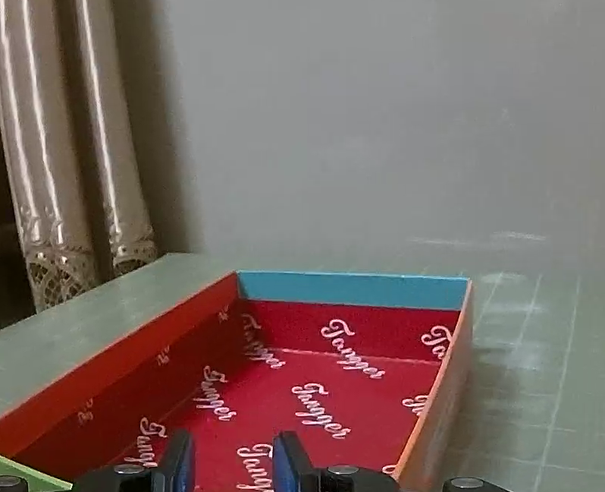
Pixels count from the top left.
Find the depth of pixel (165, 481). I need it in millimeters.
90 millimeters
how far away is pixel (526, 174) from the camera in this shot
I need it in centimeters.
51.7 centimeters
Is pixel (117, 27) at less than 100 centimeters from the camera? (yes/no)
yes
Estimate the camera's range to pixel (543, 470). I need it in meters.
0.227 meters
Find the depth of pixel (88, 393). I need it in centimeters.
25.2 centimeters
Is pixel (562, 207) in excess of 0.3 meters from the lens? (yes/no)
yes
